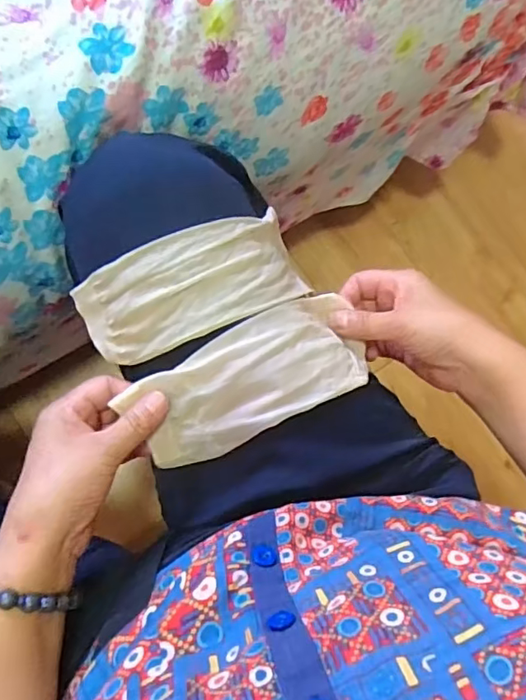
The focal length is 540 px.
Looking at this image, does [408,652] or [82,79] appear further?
[82,79]

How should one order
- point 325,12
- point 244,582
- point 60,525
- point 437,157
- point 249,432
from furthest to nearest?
point 437,157, point 325,12, point 249,432, point 60,525, point 244,582

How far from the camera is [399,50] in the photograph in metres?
0.496

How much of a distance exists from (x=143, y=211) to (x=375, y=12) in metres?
0.270

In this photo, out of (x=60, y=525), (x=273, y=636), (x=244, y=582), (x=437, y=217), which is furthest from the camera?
(x=437, y=217)

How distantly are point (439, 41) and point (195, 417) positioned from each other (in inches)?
16.72

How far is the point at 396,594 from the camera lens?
243 mm

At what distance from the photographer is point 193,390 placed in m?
0.356

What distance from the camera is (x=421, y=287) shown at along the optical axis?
1.314ft

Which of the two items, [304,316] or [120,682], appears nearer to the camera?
[120,682]

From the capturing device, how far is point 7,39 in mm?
383

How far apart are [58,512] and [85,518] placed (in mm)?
19

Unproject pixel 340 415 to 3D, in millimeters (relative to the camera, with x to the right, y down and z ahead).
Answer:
(52, 44, 369)

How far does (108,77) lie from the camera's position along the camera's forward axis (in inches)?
15.56

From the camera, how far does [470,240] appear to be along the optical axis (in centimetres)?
92.8

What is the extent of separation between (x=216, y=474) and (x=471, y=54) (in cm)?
49.3

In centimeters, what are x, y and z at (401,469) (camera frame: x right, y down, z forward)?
(9.9, 8.5, 38.7)

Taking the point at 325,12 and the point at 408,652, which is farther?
the point at 325,12

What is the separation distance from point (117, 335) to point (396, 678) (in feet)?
0.856

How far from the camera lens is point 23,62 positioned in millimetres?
382

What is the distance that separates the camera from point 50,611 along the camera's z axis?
30.7cm

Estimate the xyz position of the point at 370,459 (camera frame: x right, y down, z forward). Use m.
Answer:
(0.074, 0.076, 0.376)

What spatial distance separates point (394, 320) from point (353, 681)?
0.794 ft
